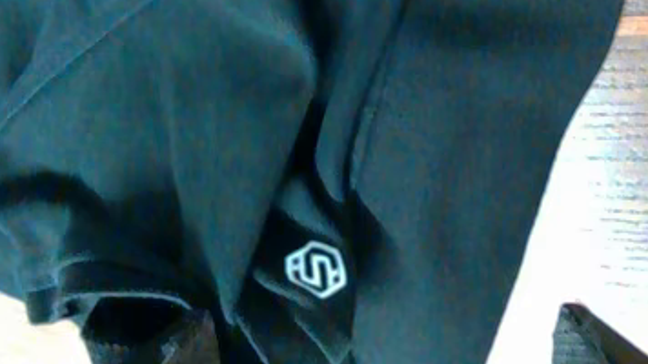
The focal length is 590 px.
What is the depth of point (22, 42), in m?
0.225
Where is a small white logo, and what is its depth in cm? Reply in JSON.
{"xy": [315, 268], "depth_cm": 18.5}
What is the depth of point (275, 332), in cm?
18.2
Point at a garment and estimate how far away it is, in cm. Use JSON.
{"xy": [210, 40], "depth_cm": 18.5}
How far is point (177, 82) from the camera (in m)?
0.195
